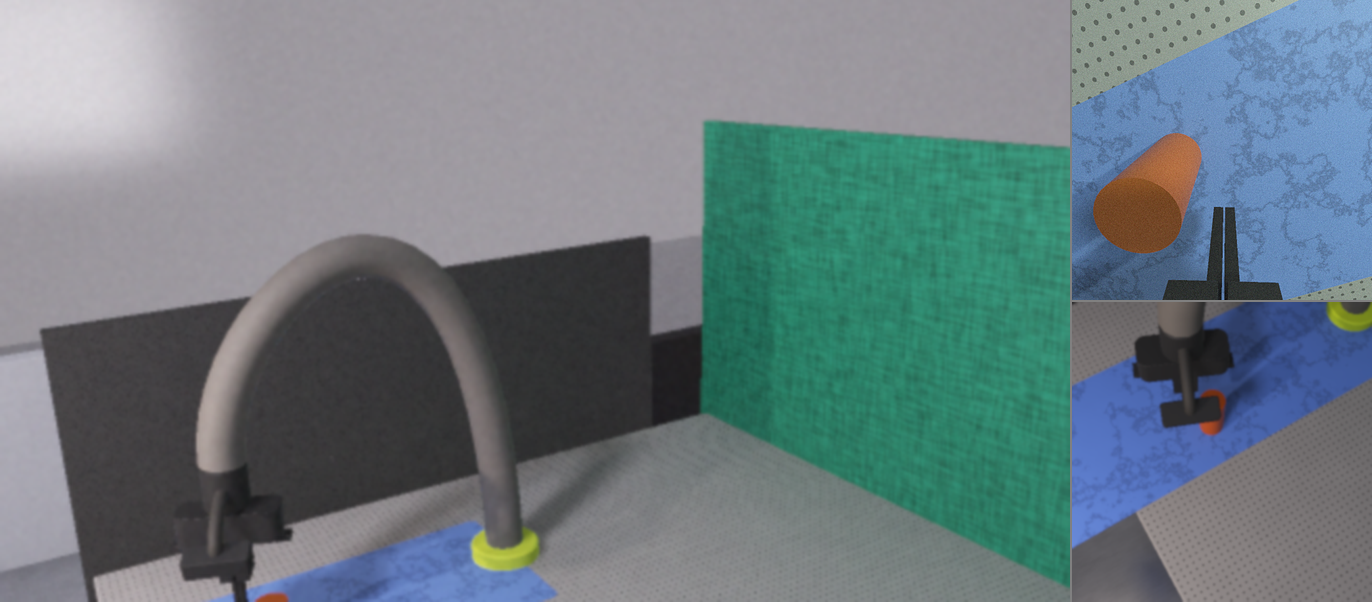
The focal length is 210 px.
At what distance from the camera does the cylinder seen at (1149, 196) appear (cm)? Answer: Roughly 8.4 centimeters.
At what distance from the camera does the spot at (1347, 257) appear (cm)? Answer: Roughly 18.6 centimeters.
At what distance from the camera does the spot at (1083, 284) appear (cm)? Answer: Roughly 20.2 centimeters.
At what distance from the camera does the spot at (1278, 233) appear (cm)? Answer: Roughly 17.9 centimeters.
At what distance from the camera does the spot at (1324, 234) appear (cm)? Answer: Roughly 17.9 centimeters.
